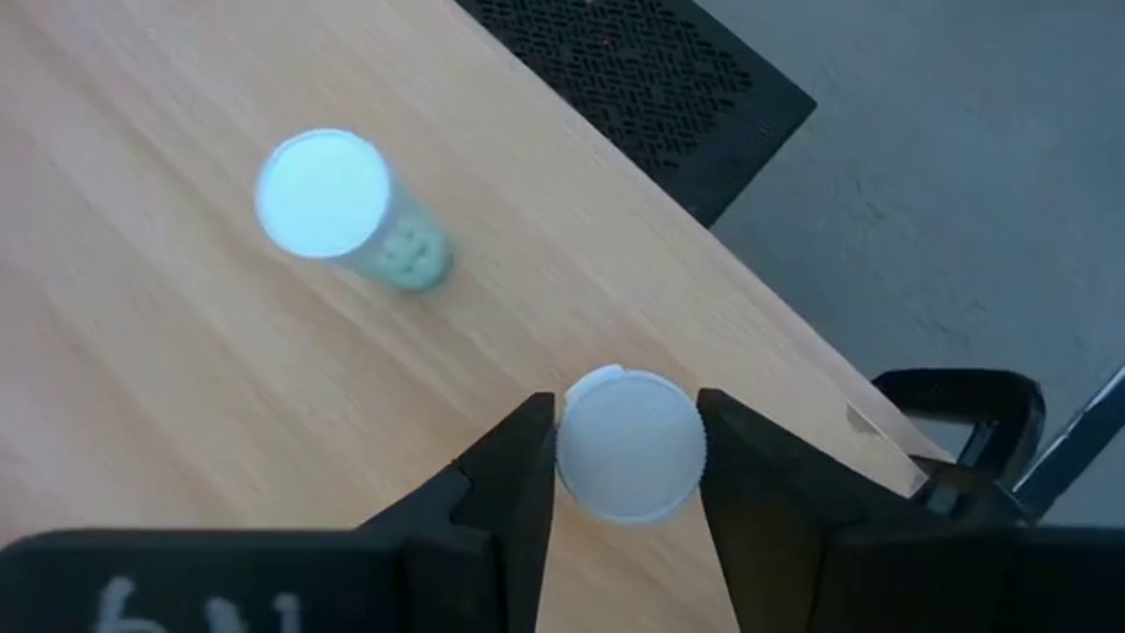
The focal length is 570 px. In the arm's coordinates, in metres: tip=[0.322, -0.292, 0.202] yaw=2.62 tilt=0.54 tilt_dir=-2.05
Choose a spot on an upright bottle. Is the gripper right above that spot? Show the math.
Upright bottle: pixel (633, 445)
Going straight down, the gripper lands at: (625, 415)
Offset right in the image ≈ 0.001 m
Offset up in the image ≈ -0.005 m
Image right, in the arm's axes = (cos(yaw), sin(yaw)) = (cos(2.62), sin(2.62)) = (-0.867, 0.498)
Image up, in the arm's axes = (-sin(yaw), cos(yaw)) = (-0.498, -0.867)
Move = offset right × image right + offset up × image up = 0.001 × (-0.867, 0.498) + (-0.005) × (-0.498, -0.867) = (0.002, 0.005) m
Target = tip + move = (0.322, -0.292) + (0.002, 0.005) = (0.324, -0.287) m
Distance to move = √(0.002² + 0.005²) = 0.005 m
Lined up (within 0.02 m)? 0.005 < 0.02, so yes
